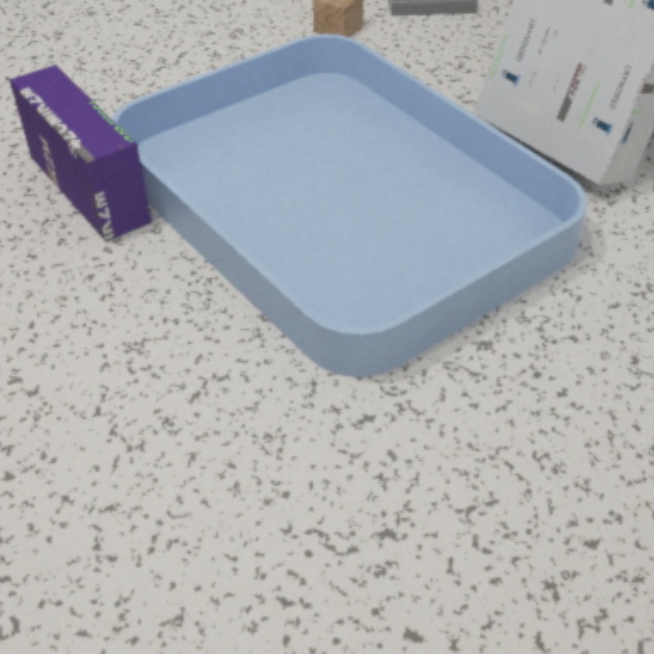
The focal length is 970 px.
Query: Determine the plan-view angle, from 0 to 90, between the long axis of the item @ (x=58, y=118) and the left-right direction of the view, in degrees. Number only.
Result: 54
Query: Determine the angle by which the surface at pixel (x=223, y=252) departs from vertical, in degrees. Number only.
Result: 1
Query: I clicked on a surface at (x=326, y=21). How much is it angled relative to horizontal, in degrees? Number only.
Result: 90
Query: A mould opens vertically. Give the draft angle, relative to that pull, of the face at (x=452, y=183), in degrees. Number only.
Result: 90
